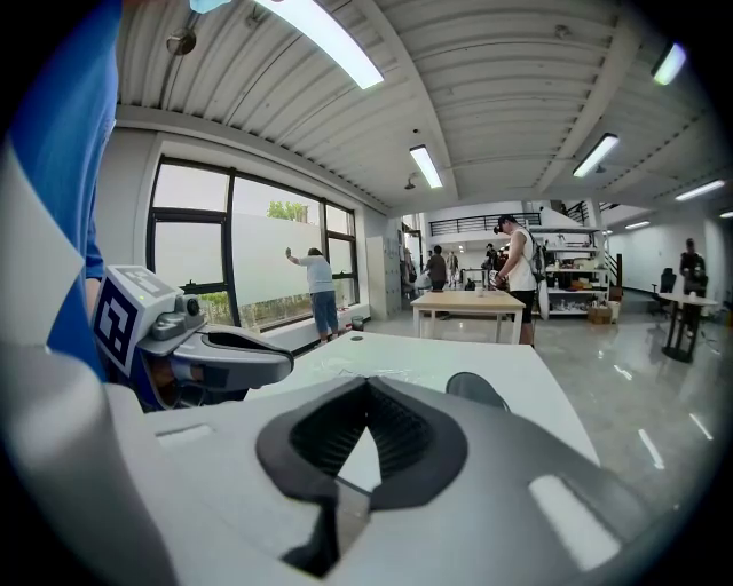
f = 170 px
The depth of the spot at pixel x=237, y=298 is 1893mm.
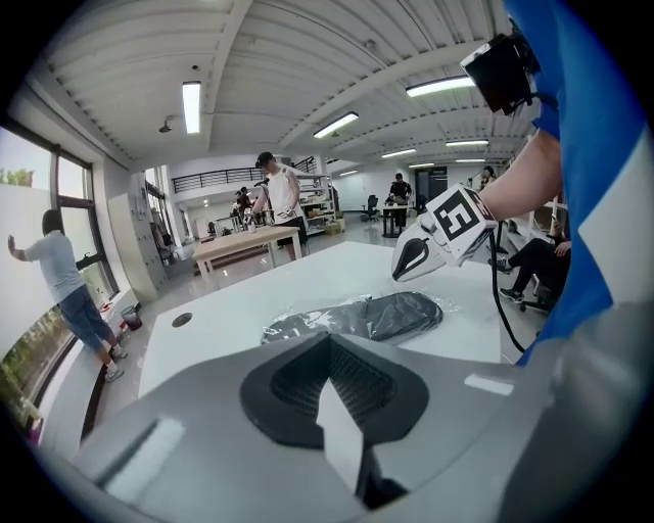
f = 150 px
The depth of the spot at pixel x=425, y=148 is 4446mm.
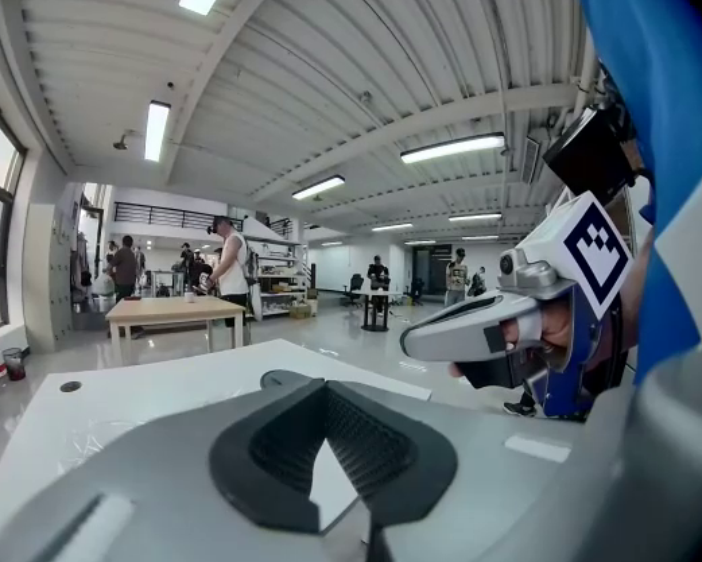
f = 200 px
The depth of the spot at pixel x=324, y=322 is 4424mm.
